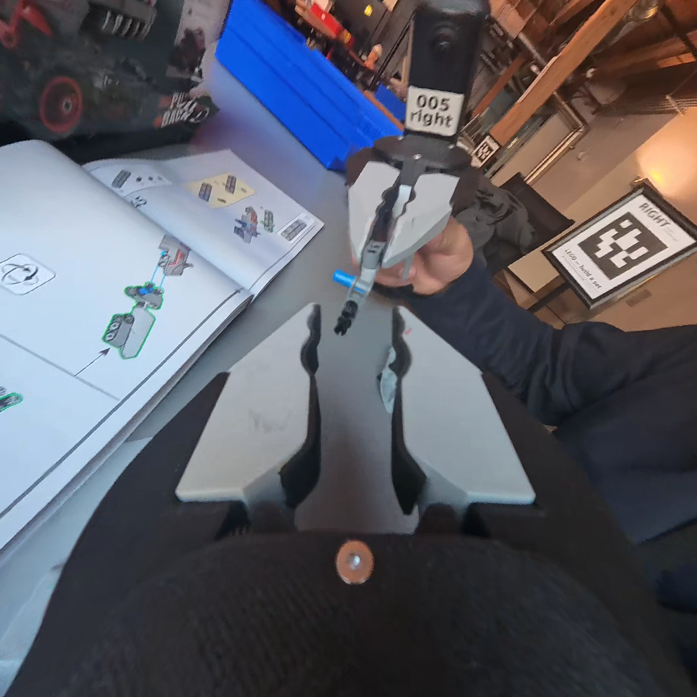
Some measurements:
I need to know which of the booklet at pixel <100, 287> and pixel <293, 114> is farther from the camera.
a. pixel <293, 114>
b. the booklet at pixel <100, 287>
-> a
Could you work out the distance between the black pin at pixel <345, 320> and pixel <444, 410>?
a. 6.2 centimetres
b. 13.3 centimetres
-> a
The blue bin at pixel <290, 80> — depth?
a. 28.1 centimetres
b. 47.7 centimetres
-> b
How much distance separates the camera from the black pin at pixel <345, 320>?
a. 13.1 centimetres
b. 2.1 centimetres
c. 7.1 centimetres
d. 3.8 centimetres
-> a
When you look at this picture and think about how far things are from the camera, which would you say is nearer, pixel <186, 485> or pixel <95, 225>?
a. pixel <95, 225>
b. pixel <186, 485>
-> b
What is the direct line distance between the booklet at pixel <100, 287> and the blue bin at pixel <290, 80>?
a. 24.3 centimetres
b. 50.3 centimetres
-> b
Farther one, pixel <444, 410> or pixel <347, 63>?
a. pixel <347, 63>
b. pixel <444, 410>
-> a
